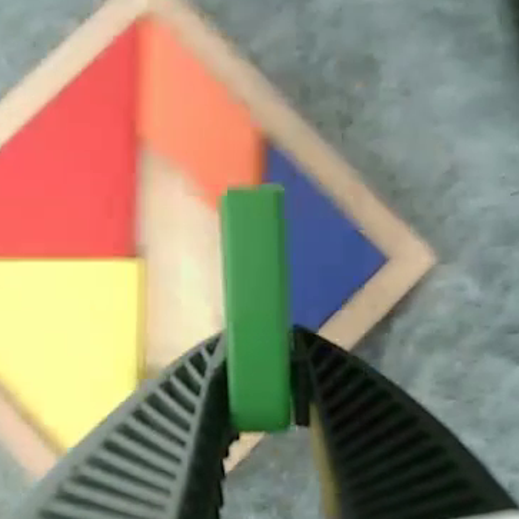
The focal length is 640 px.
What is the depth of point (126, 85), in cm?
18.7
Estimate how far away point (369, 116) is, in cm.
19.4
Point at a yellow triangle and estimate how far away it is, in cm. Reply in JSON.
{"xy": [53, 328], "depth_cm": 18.1}
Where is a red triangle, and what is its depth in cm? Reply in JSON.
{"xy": [53, 196], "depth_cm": 18.4}
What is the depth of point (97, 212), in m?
0.183
